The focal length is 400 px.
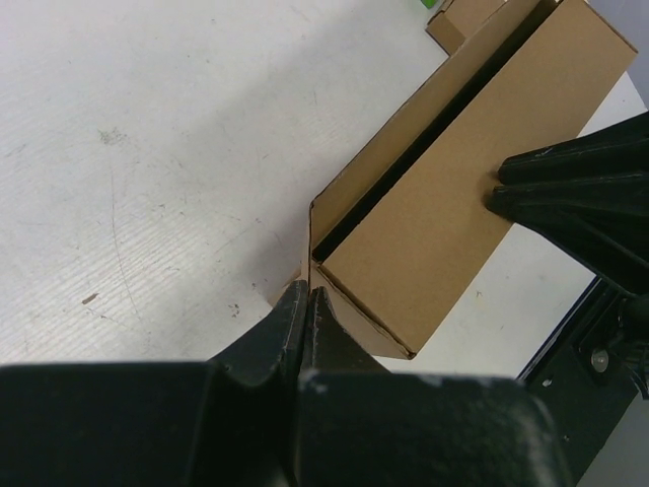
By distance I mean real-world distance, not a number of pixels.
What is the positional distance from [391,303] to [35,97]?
0.310 meters

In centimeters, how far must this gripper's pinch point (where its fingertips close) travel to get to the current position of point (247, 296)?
20.9

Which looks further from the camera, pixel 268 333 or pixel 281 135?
pixel 281 135

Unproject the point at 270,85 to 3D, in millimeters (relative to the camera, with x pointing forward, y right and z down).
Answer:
(370, -49, -151)

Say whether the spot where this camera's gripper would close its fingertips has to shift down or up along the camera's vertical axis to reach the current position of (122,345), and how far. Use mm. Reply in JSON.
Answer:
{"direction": "down", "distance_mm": 59}

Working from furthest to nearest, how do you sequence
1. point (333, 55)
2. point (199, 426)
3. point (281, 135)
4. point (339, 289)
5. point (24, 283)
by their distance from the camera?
point (333, 55) > point (281, 135) > point (24, 283) > point (339, 289) > point (199, 426)

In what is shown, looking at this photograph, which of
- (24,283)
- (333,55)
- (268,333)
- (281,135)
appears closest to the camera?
(268,333)

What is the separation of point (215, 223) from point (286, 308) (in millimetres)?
245

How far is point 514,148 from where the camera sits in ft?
0.723

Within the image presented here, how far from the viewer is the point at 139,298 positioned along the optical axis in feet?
1.040

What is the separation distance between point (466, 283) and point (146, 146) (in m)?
0.272

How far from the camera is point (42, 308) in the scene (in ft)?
0.960

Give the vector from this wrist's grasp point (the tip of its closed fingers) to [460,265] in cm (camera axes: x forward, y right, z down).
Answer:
(5.3, 7.5, -0.8)

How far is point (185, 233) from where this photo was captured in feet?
1.093

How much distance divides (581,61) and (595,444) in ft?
1.528

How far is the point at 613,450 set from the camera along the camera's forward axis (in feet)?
1.626

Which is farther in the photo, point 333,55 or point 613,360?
point 613,360

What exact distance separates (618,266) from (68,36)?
1.315ft

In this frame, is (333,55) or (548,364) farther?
(548,364)

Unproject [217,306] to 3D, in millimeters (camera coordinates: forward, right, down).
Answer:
(338, -89, 50)

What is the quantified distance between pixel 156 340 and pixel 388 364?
0.216m

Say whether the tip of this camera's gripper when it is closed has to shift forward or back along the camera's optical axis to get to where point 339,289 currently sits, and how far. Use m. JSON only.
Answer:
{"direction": "forward", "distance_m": 0.040}

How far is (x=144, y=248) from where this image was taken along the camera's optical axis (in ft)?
1.054

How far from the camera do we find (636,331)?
1.615ft

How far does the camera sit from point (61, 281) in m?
0.299

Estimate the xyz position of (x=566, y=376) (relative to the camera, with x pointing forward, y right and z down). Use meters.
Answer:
(0.476, 0.294, 0.155)

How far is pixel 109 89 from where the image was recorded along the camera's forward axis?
320mm
